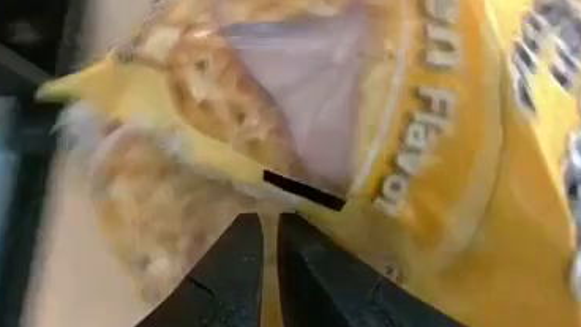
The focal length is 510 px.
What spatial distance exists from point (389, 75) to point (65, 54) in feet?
0.391

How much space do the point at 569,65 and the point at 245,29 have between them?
2.30 inches

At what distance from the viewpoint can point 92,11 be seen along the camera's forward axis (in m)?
0.180

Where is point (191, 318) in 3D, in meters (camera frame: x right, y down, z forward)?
(-0.012, 0.019, 0.064)

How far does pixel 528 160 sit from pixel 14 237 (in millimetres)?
150

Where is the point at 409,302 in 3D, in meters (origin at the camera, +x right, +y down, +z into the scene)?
(0.016, 0.019, 0.072)

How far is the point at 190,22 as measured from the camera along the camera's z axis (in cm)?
10.1

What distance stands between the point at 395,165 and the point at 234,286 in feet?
0.126

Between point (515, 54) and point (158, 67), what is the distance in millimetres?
65

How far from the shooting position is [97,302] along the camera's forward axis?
5.97 inches

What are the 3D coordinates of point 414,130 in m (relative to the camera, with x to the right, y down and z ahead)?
(0.022, -0.006, 0.095)

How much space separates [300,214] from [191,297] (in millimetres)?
41

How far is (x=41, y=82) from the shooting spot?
0.156m

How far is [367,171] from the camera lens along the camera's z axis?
0.095m

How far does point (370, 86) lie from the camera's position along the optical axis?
9.6 centimetres

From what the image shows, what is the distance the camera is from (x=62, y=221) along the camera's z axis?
160 millimetres

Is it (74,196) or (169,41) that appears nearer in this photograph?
(169,41)

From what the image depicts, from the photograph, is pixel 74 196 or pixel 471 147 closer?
pixel 471 147

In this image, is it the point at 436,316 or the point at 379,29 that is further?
the point at 379,29

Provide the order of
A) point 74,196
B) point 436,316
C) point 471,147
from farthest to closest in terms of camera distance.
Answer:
point 74,196, point 471,147, point 436,316

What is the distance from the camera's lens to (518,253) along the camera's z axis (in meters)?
0.095

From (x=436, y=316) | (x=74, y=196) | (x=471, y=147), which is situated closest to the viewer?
(x=436, y=316)

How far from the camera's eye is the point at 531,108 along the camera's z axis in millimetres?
93
